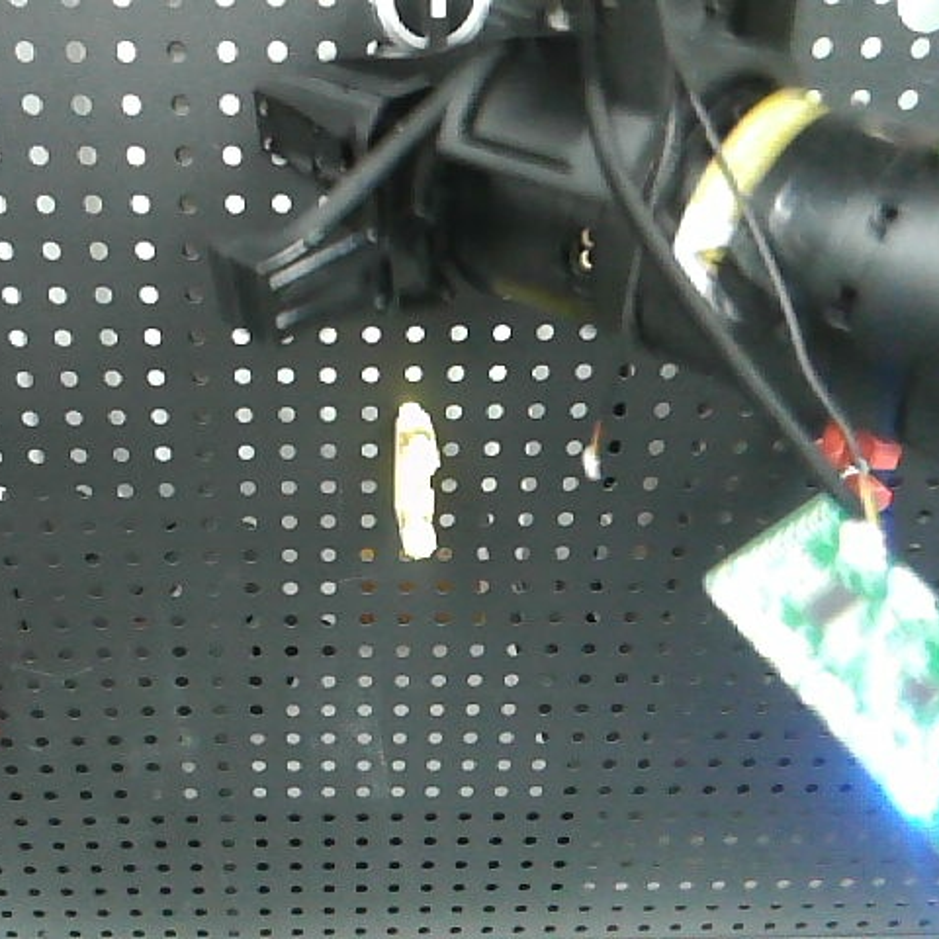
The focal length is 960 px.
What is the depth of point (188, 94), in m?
0.311
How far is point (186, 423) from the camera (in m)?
0.362
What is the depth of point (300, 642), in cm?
40.7
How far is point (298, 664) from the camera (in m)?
0.412
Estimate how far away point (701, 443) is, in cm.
37.3
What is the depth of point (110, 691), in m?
0.417
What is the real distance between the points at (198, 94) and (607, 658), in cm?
27.9
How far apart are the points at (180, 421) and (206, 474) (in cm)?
2.4
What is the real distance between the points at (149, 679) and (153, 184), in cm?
20.9
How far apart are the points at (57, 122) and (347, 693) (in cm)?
25.5
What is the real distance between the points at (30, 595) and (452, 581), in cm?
17.3
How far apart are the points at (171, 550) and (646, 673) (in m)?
0.212
